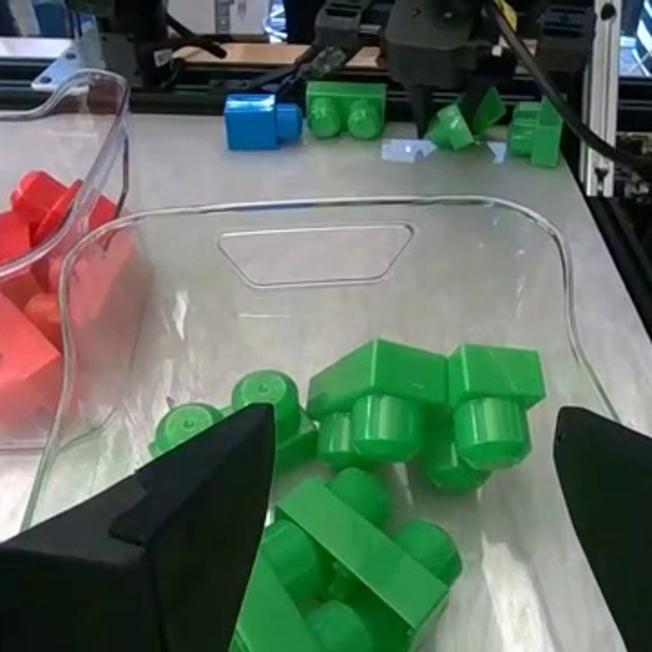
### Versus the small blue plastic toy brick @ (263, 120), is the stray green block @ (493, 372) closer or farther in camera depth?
closer

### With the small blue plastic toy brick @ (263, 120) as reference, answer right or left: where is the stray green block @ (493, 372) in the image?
right

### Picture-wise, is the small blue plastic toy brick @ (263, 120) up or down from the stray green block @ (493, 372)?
up

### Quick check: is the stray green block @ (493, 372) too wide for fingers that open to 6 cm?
Nope

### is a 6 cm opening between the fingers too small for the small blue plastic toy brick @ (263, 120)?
Nope

